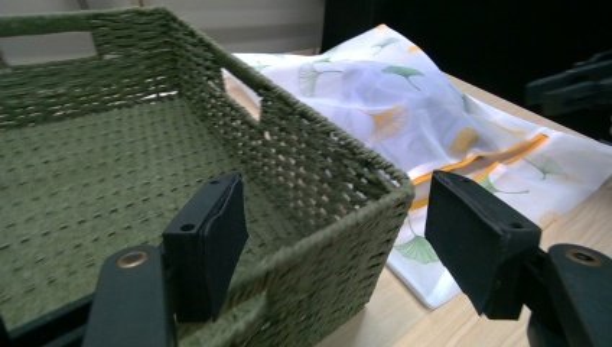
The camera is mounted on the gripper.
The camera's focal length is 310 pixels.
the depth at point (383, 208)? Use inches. Its depth is about 5.7in.
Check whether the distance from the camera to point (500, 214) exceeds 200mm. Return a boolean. False
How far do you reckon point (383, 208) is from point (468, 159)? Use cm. My estimate is 27.5cm.
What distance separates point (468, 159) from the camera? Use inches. Somewhere near 14.5in.
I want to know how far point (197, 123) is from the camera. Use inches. About 15.0in from the camera.
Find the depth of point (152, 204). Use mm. I'd estimate 279mm.
